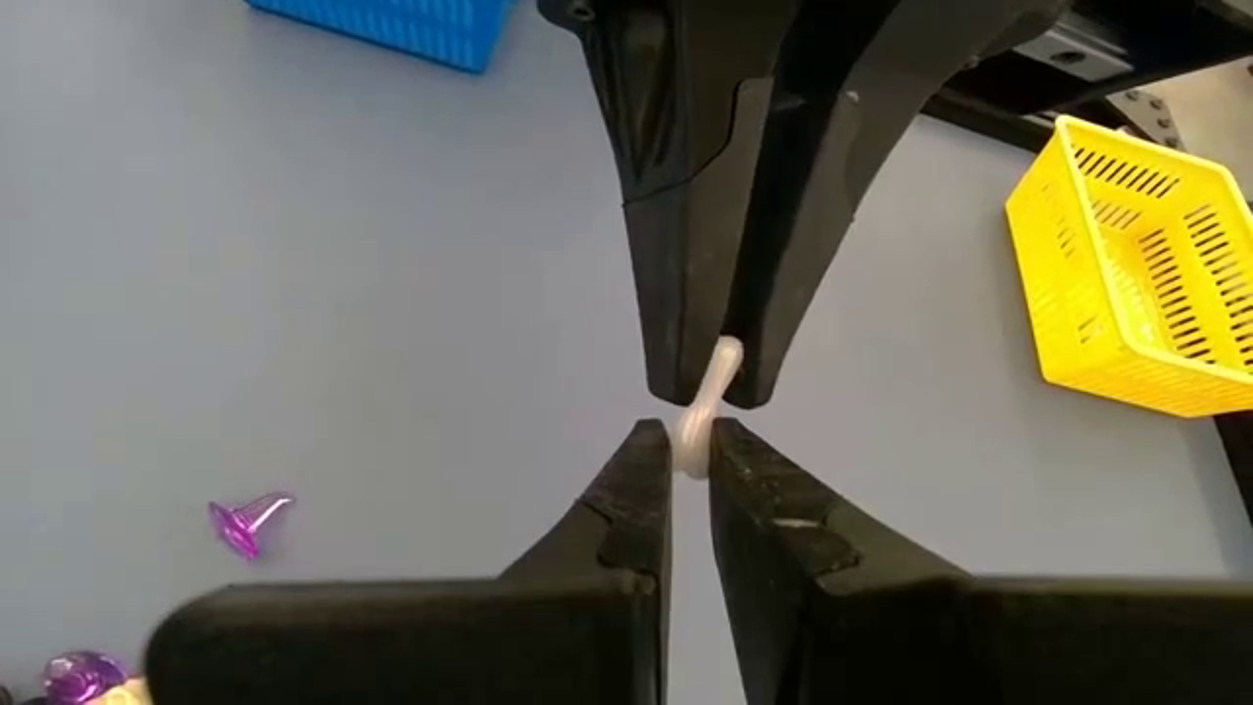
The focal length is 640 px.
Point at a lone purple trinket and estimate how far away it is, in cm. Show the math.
Location: (251, 521)
Edges: (250, 500), (259, 558)
Apparent span = √((259 − 250)² + (558 − 500)²) = 59 px
Actual span ≈ 2.0 cm
Distance = focal length × actual span / apparent span = 640 × 2.0 / 59 = 21.7 cm
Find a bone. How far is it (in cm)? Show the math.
Location: (701, 416)
Edges: (683, 471), (723, 338)
Apparent span = √((723 − 683)² + (471 − 338)²) = 139 px
Actual span ≈ 2.3 cm
Distance = focal length × actual span / apparent span = 640 × 2.3 / 139 = 10.6 cm
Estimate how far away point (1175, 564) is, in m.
0.294
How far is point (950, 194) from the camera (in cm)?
38.5
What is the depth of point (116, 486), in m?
0.208
